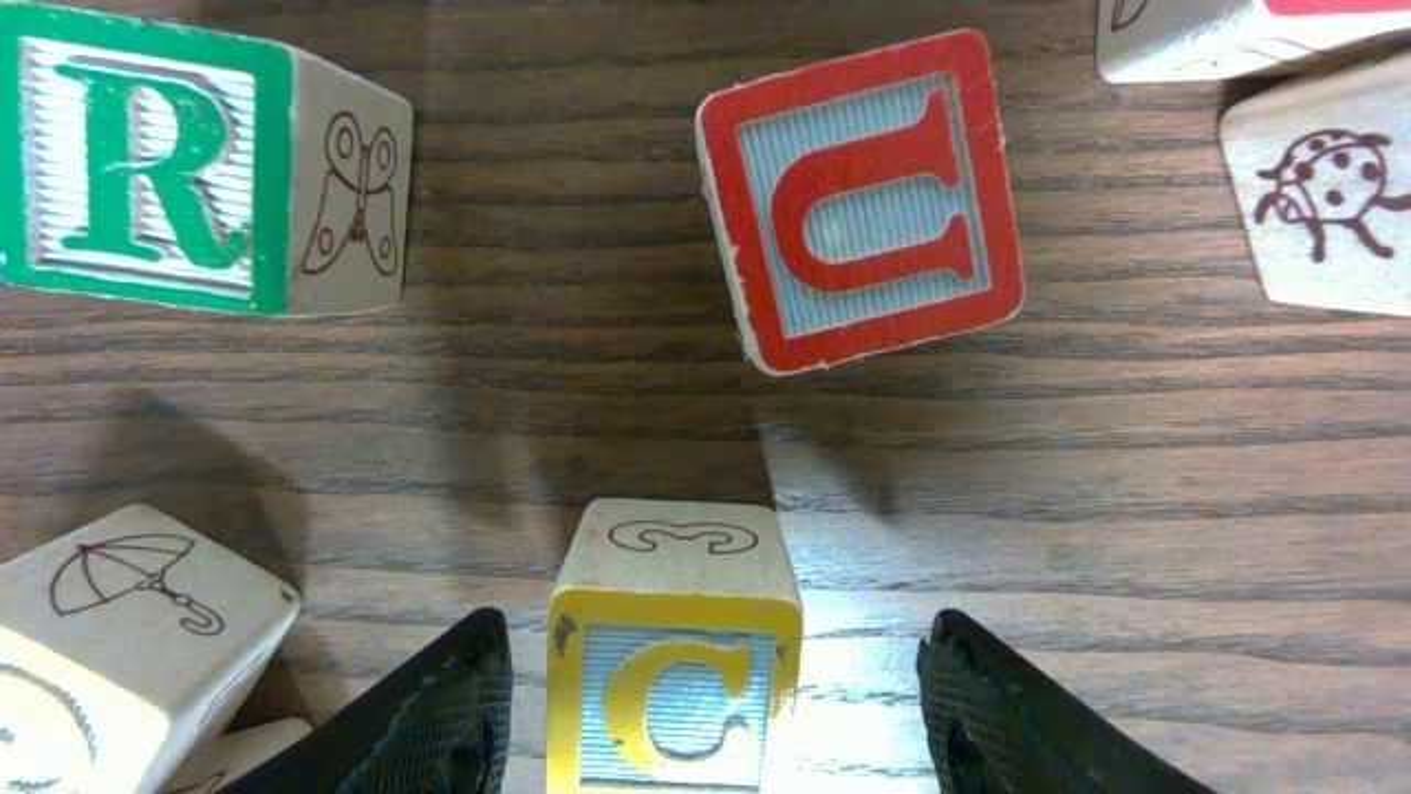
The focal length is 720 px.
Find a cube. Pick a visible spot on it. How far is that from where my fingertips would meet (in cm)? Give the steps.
Where the fingertips would meet: at (703, 651), depth ~ 9.5 cm
Cube: at (677, 607), depth ~ 8.2 cm
Forward = object depth - fingertip depth = 8.2 - 9.5 = -1.3 cm
Right of the fingertips ~ -0.3 cm
Down from the fingertips ~ -1.0 cm
Total distance = sqrt(forward**2 + right**2 + down**2) = sqrt((-1.3)**2 + (-0.3)**2 + (-1.0)**2) = 1.7 cm
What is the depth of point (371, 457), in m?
0.109
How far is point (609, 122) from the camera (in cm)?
10.0
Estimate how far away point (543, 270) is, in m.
0.104
